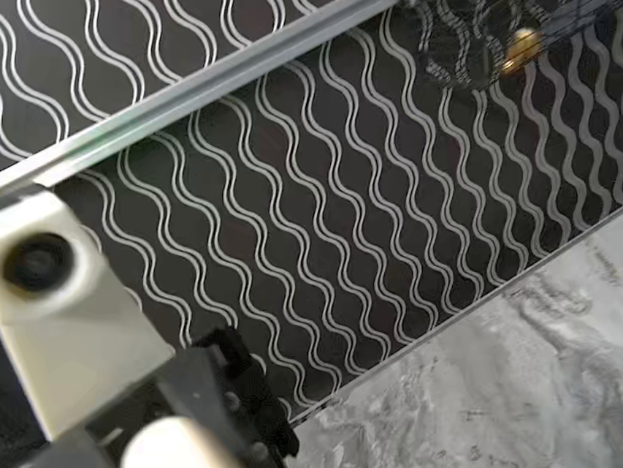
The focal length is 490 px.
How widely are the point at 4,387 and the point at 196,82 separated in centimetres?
34.0

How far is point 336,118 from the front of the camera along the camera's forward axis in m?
0.584

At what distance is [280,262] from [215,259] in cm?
7.9

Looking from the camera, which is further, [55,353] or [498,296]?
[498,296]

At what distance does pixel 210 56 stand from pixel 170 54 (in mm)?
40

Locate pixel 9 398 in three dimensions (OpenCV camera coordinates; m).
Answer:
(-0.136, 0.070, 0.237)

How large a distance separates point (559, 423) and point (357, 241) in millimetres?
304

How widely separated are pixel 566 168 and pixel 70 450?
721 mm

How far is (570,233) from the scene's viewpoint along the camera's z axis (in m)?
0.737

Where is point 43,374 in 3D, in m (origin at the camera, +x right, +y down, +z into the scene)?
(-0.095, 0.047, 0.185)

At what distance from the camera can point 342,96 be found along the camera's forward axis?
22.78 inches

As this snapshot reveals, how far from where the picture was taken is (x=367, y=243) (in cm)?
64.5

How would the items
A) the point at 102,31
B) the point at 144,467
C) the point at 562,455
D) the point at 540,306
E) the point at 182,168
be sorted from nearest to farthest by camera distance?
the point at 144,467
the point at 562,455
the point at 102,31
the point at 182,168
the point at 540,306

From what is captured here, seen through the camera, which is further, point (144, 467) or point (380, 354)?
point (380, 354)

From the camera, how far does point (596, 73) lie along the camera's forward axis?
0.667m

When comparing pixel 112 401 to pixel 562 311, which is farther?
pixel 562 311

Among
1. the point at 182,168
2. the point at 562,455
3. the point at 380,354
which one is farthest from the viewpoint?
the point at 380,354

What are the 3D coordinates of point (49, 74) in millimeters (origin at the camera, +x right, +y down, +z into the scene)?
(-252, -145, 496)

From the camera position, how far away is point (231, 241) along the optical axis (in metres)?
0.595

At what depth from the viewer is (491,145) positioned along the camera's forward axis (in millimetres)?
653

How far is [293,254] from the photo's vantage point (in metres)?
0.620

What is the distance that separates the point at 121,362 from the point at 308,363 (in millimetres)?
494

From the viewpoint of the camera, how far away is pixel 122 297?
197mm
